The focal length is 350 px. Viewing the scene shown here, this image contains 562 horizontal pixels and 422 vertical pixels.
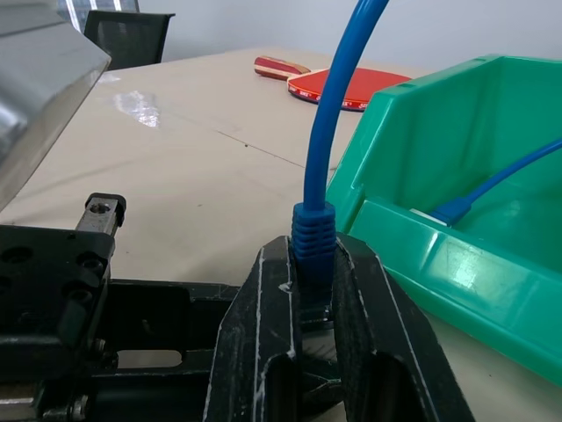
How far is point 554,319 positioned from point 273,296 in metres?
0.082

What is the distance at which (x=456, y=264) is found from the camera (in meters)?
0.107

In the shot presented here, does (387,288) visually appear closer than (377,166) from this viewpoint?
Yes

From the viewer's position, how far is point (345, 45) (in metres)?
0.071

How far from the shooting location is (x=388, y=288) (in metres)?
0.069

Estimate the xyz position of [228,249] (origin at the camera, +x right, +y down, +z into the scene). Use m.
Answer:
(-0.025, 0.021, 0.183)

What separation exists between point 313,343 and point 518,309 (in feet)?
0.197

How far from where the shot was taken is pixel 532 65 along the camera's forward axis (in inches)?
8.30

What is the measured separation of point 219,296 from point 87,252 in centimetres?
4.4

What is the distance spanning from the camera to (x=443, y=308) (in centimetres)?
10.8

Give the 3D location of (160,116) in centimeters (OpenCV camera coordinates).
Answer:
(-12.7, -10.2, 37.6)

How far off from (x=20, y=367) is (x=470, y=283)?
11.7cm

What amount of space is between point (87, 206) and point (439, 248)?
12.4cm

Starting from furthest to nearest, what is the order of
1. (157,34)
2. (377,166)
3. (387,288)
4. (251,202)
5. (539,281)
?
(157,34) → (251,202) → (377,166) → (539,281) → (387,288)

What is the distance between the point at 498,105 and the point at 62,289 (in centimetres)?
26.6

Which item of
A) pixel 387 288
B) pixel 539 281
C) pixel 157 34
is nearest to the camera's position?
pixel 387 288

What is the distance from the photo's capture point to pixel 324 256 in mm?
84

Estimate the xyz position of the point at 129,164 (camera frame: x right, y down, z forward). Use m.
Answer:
(-0.117, -0.036, 0.273)

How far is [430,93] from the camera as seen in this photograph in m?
0.155

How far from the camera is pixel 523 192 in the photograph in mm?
224

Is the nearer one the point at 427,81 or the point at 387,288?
the point at 387,288

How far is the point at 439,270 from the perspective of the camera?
0.357 feet

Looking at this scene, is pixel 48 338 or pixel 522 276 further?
pixel 522 276
